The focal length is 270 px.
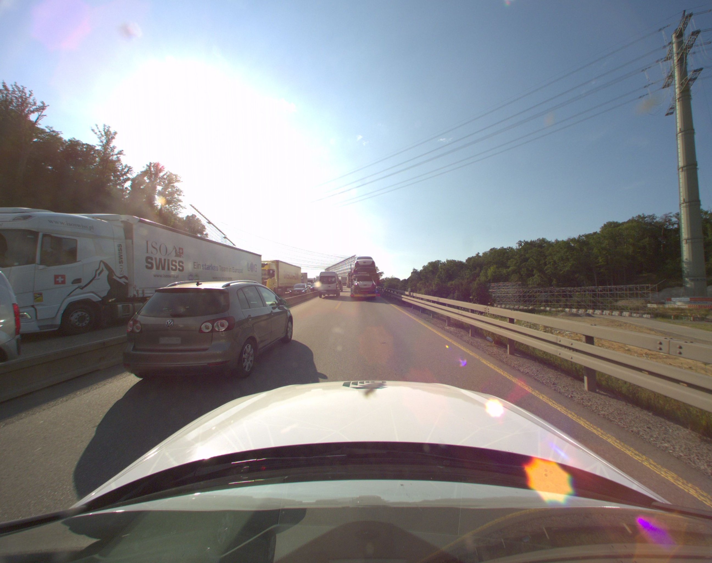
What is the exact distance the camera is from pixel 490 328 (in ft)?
20.1

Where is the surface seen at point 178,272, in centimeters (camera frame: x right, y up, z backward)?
(-857, 33, -1251)

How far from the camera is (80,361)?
4.50 metres

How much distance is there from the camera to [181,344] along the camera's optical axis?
11.7 feet

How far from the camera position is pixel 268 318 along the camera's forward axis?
527cm

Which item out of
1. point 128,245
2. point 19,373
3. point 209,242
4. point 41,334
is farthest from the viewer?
point 209,242

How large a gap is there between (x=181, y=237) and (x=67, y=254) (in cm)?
504

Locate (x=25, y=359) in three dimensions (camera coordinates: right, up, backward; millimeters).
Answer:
(-4699, -1097, -3736)

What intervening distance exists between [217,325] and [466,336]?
254 inches

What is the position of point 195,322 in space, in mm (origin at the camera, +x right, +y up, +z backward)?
(-2260, -573, -3647)

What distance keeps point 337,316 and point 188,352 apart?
8643 mm

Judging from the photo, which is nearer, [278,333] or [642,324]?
[278,333]

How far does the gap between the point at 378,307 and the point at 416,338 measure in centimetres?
936

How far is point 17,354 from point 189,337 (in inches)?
121

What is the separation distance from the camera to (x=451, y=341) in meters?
6.79

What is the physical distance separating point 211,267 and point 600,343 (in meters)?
45.0

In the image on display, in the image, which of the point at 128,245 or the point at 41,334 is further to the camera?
the point at 128,245

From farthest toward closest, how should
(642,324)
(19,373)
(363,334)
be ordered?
(642,324), (363,334), (19,373)

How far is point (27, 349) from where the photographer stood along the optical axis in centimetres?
436

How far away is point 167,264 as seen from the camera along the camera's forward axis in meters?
11.8

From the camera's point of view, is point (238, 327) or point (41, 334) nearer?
point (238, 327)

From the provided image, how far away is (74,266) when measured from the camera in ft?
26.0

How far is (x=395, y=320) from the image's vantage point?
1058 centimetres
